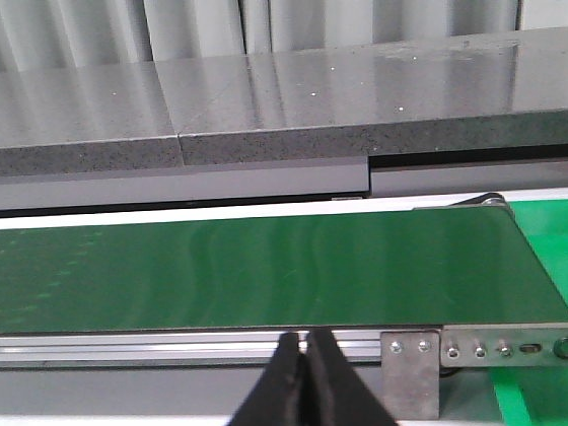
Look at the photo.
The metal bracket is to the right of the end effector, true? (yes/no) Yes.
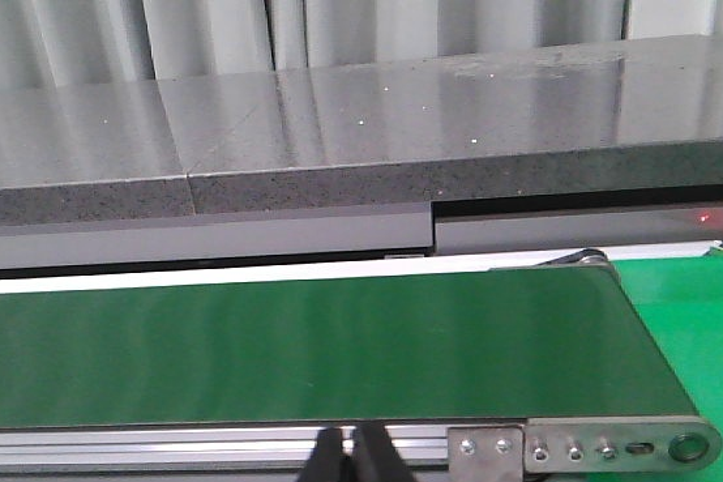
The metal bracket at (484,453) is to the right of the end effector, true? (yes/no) Yes.
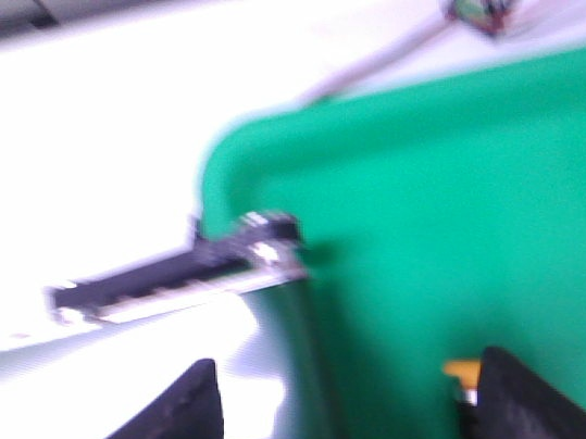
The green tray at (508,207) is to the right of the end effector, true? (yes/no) Yes.
